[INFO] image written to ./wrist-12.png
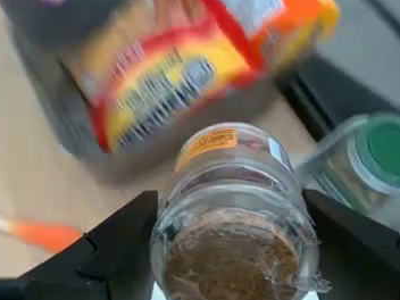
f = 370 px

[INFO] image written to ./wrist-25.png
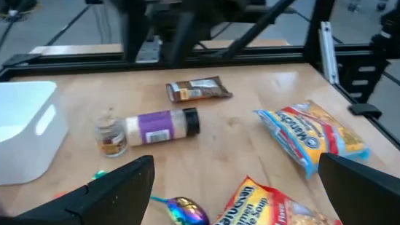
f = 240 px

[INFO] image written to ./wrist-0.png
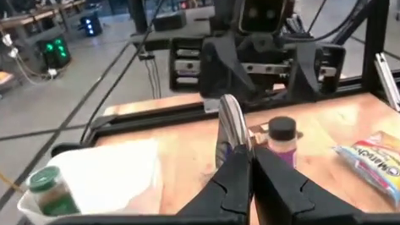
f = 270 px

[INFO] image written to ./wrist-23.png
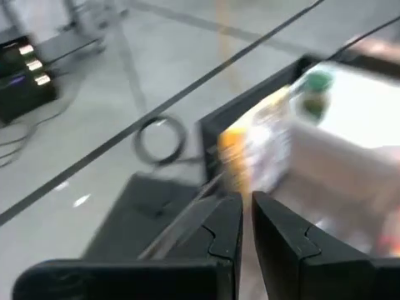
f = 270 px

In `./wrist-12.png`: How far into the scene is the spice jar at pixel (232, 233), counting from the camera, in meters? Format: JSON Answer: {"result_m": 0.08}
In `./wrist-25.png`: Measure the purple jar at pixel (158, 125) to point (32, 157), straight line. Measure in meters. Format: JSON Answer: {"result_m": 0.17}
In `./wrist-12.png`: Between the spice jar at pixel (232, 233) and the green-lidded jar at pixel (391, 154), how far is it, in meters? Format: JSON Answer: {"result_m": 0.16}
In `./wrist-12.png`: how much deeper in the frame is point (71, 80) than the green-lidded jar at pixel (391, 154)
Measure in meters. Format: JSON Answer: {"result_m": 0.12}
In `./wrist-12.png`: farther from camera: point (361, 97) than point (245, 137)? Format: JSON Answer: {"result": true}
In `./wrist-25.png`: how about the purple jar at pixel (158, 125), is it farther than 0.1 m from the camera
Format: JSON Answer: {"result": true}
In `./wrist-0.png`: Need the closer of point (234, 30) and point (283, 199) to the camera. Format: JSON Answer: {"result": "point (283, 199)"}
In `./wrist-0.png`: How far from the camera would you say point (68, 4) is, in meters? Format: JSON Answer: {"result_m": 5.23}
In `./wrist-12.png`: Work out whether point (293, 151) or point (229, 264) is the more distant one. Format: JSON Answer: {"result": "point (293, 151)"}
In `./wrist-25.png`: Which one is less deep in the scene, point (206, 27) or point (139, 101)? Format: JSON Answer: {"result": "point (206, 27)"}
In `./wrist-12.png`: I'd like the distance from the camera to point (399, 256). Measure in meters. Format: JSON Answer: {"result_m": 0.07}
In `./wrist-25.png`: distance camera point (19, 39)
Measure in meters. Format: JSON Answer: {"result_m": 3.05}
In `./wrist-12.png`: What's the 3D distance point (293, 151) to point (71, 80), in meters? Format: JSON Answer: {"result_m": 0.21}
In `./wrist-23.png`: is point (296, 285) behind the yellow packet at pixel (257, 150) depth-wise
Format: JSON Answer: {"result": false}
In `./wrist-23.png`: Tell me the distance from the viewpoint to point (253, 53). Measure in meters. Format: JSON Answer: {"result_m": 2.51}
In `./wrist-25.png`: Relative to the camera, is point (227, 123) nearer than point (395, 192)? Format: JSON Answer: {"result": false}
